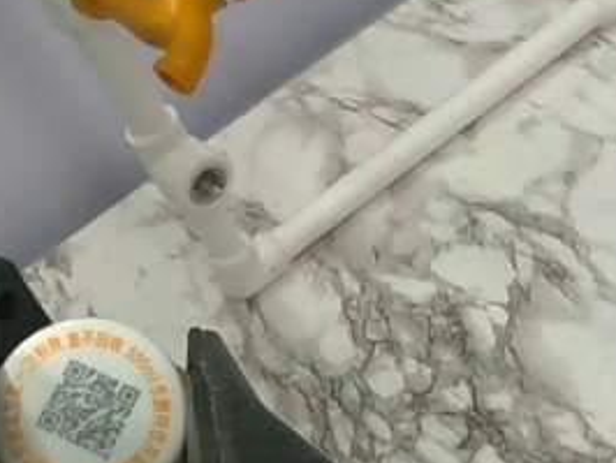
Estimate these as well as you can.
**Can you tell me which is farther away, the point at (x=174, y=431) or the point at (x=570, y=390)?
[1] the point at (x=570, y=390) [2] the point at (x=174, y=431)**
[1]

**Depth to the point at (x=295, y=459), please.
[1] 5 centimeters [2] 9 centimeters [3] 3 centimeters [4] 16 centimeters**
[2]

**If I'm looking through this camera, how far away is the point at (x=596, y=285)?
[1] 60 centimeters [2] 33 centimeters**
[1]

